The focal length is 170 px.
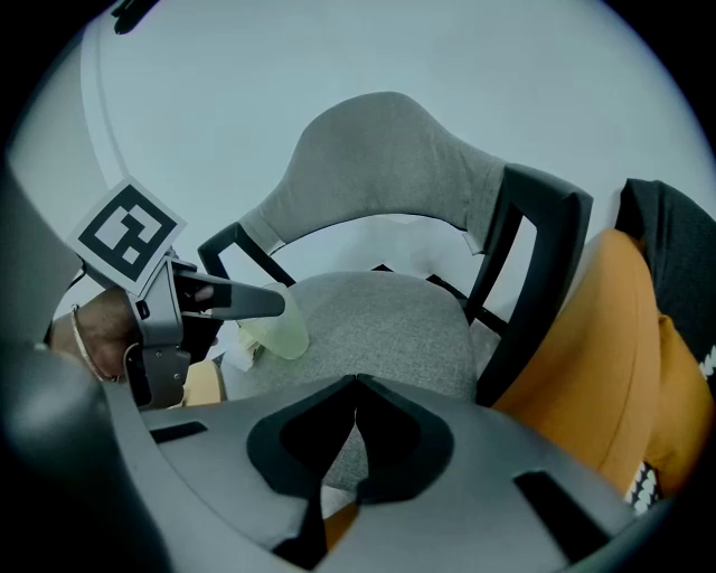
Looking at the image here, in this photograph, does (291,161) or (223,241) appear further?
(291,161)

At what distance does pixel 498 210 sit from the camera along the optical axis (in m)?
0.14

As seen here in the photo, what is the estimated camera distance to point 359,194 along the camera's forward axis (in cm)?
36.2

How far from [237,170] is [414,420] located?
2.559 feet

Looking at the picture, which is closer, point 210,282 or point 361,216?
point 210,282

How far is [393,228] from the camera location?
0.72m

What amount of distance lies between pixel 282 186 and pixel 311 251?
0.40 meters

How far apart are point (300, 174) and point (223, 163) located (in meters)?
0.40

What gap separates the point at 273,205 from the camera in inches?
13.96

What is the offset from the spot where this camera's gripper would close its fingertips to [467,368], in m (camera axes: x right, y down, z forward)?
(0.133, 0.041, 0.063)

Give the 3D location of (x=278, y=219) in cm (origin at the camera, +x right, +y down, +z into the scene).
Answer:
(-19.6, -16.6, 37.1)

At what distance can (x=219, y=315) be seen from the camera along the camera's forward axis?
0.371ft

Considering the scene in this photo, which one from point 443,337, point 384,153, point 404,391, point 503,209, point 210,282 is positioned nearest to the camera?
point 404,391

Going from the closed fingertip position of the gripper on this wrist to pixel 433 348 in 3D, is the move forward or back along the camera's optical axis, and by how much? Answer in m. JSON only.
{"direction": "forward", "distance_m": 0.093}

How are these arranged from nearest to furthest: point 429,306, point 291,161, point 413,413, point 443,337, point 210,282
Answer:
point 413,413 < point 210,282 < point 443,337 < point 429,306 < point 291,161

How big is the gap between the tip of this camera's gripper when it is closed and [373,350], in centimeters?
11.9

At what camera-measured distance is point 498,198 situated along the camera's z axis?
0.14 metres

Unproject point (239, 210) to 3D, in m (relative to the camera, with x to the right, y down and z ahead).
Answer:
(-0.455, -0.297, 0.537)

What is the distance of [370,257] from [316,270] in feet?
0.99

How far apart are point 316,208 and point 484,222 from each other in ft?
1.17

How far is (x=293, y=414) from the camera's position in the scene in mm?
57

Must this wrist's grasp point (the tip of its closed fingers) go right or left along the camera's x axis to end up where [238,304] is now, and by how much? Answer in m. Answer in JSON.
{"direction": "left", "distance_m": 0.097}

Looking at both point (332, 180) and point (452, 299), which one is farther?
point (332, 180)

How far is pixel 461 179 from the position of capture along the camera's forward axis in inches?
7.58

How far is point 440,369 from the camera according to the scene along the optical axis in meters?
0.18

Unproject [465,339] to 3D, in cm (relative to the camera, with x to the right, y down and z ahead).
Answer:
(14.1, 6.8, 20.0)

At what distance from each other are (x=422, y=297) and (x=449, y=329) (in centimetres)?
7.7
